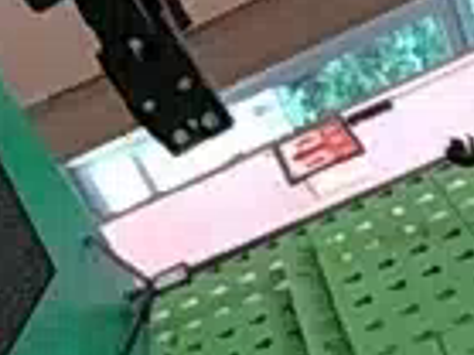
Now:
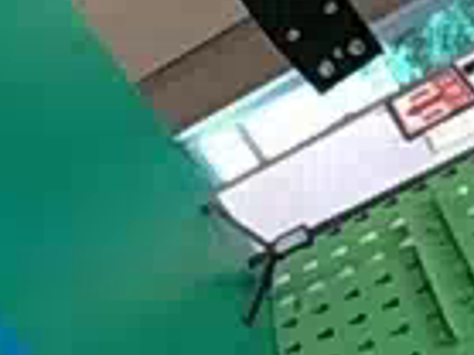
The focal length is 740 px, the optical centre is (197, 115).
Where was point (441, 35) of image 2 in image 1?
[336, 82]
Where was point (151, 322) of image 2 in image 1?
out of view
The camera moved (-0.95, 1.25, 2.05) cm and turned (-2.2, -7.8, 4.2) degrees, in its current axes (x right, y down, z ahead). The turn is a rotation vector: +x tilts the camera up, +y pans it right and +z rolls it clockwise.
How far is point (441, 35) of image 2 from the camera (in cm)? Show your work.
In image 1: (336, 82)
Lens distortion: small
Without the rotation = (336, 82) rotated by (2.2, 7.8, -4.2) degrees = (440, 37)
Disparity in y = 37 - 35 = 2 px, too small to triangulate
Estimated depth ≈ 317.4 cm
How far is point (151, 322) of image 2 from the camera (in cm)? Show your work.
In image 1: out of view, so can't triangulate
Estimated depth ≈ 75.4 cm
